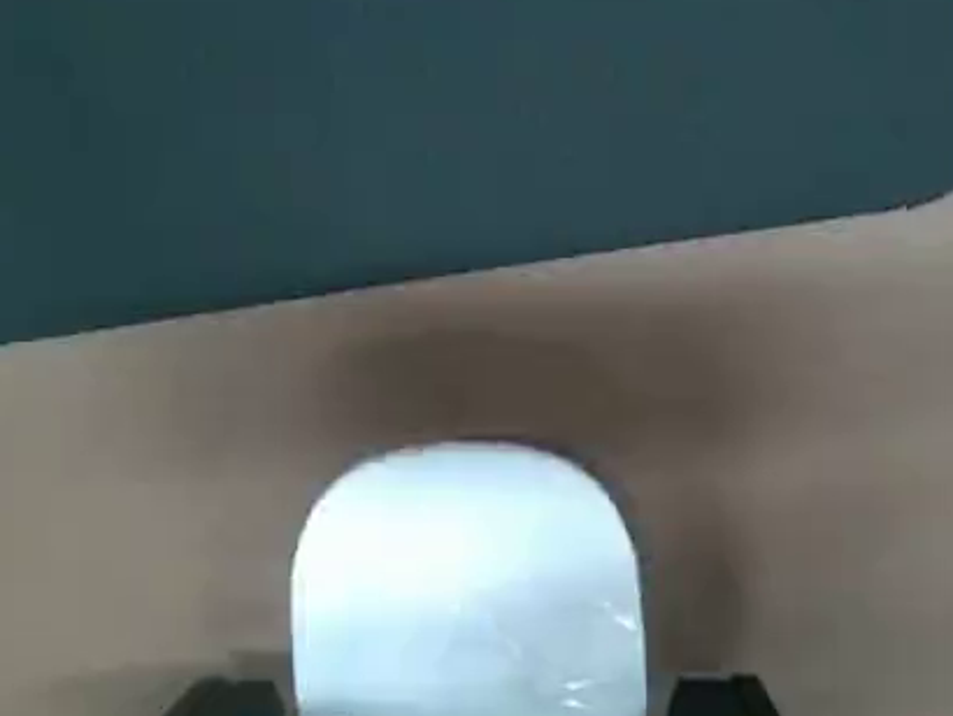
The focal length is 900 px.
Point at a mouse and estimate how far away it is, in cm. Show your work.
Pixel: (470, 668)
Opposite edges: (296, 705), (645, 705)
Size in the image = 645 − 296 = 349 px
True size ≈ 5.5 cm
Depth = focal length × true size ÷ size in the image = 900 × 5.5 ÷ 349 = 14.2 cm
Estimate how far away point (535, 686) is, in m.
0.138
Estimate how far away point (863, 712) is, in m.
0.162
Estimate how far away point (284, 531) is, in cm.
16.0
